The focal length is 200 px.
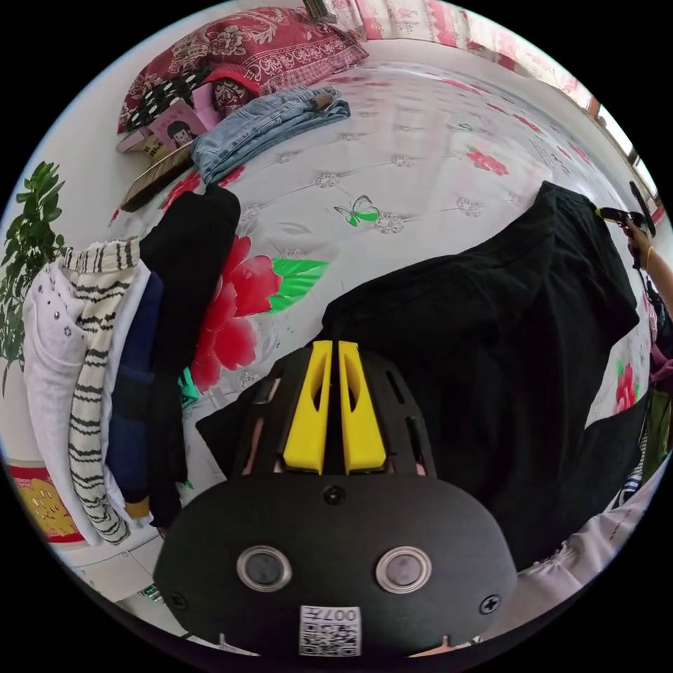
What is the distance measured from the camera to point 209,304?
22.5 cm

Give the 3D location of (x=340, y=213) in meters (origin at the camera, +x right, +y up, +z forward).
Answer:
(0.003, 0.161, 0.219)

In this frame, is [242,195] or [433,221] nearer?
[433,221]

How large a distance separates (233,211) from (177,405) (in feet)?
0.78

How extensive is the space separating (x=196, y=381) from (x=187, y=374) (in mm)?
15

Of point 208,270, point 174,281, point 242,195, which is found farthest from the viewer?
point 242,195

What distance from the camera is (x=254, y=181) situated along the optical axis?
0.837 feet

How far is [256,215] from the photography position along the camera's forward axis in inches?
9.34

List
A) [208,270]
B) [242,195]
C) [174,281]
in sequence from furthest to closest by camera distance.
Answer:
[242,195] → [208,270] → [174,281]

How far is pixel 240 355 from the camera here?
20.9 centimetres

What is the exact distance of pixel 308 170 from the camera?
0.24 meters

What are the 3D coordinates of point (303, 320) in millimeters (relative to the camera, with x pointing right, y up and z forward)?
(-36, 22, 204)

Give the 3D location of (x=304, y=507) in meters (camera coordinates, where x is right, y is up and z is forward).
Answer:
(-0.009, -0.046, 0.043)

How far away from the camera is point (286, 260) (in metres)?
0.22

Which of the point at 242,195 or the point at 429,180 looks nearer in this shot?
the point at 429,180

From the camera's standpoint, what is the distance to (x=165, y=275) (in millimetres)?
149

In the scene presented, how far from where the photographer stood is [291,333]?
0.20 meters

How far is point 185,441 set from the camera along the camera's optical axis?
0.20 meters

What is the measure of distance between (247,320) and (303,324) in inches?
2.73

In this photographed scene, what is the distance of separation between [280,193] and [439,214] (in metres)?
0.23

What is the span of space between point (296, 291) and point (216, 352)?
4.86 inches

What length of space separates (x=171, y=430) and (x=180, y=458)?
2.05 inches
